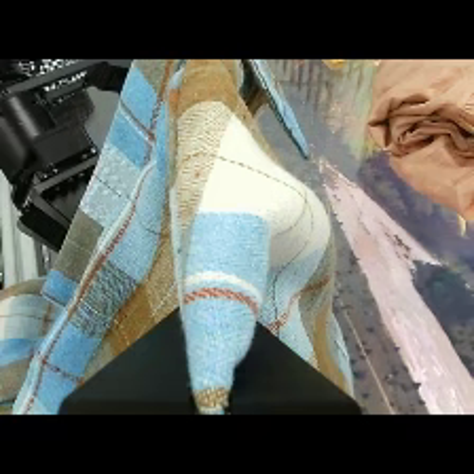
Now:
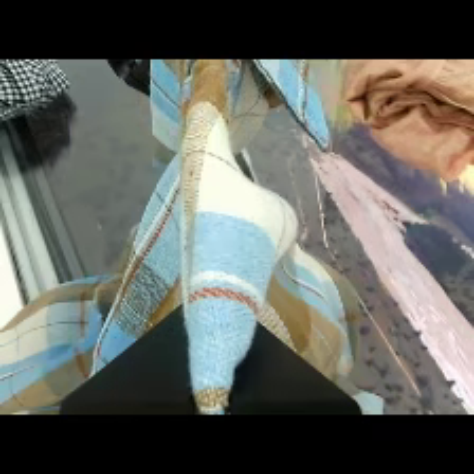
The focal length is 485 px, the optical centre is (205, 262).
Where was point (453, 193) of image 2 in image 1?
[472, 235]
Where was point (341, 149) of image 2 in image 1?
[357, 177]
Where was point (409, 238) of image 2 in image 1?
[418, 278]
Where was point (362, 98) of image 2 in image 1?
[385, 123]
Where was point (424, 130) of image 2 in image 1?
[446, 162]
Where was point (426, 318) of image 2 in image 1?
[427, 369]
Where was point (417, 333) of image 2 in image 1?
[416, 385]
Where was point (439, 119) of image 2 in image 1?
[463, 151]
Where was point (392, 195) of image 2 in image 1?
[405, 231]
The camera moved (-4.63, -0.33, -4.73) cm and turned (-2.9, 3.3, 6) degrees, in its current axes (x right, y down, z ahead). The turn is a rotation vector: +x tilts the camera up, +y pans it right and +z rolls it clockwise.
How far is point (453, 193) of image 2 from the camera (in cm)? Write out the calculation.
Same point in image 1: (472, 235)
Lens distortion: small
With the camera's turn undone = (472, 235) rotated by (2.9, -3.3, -6) degrees = (433, 186)
Shift in x = 433 - 453 = -20 px
Pixels from centre = 433 - 205 = 228 px
Depth = (focal length · move right - pixels from centre · move ahead) / shift = (485 · (-4.63) - 228 · (-4.73)) / (-20) = (-2245.55 - (-1078.44)) / (-20) = -1167.11 / (-20) = 58.4 cm
